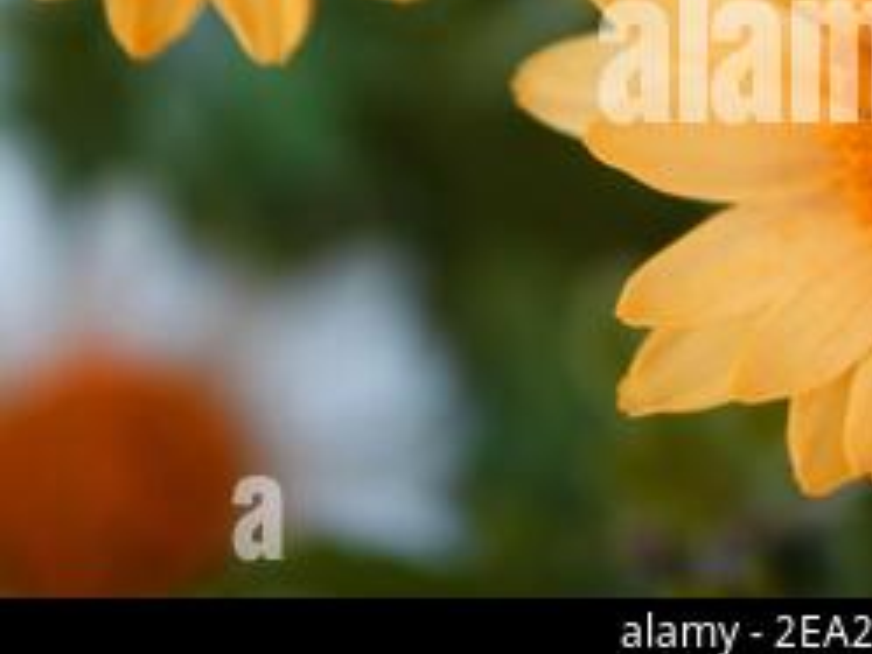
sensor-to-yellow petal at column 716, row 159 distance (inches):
7.6
